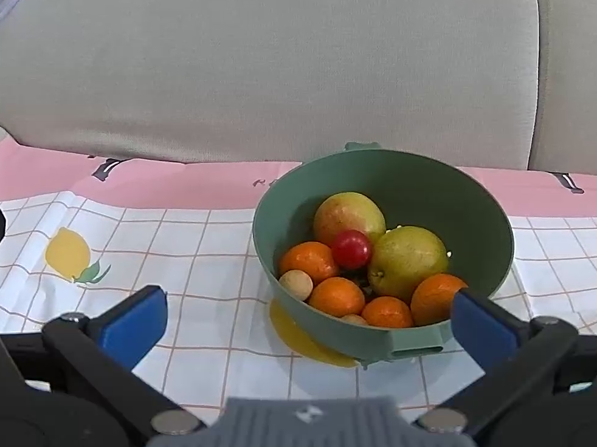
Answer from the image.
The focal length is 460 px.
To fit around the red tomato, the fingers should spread 3.2 cm.
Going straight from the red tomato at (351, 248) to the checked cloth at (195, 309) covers 13.8 cm.
